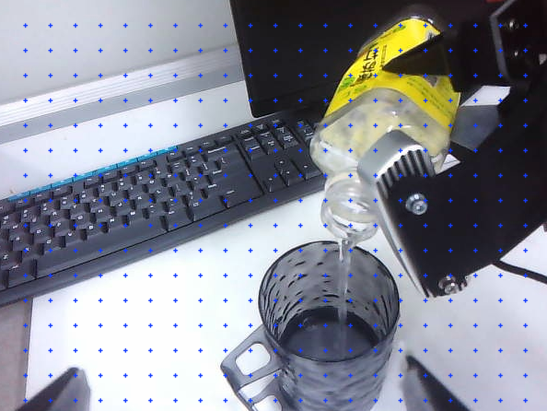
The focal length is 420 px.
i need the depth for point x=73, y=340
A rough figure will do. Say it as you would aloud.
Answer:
thirty-four centimetres
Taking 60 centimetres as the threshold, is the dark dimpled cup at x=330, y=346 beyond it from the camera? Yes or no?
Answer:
no
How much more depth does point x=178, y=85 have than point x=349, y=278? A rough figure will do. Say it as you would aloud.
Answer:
seventeen centimetres
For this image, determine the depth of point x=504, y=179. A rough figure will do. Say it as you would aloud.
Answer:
fifteen centimetres
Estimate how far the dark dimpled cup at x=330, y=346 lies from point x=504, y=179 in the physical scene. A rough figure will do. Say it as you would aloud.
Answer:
twenty centimetres
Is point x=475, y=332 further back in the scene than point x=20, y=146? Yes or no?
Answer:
no
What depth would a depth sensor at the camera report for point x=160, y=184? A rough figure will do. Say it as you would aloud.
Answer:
forty-three centimetres
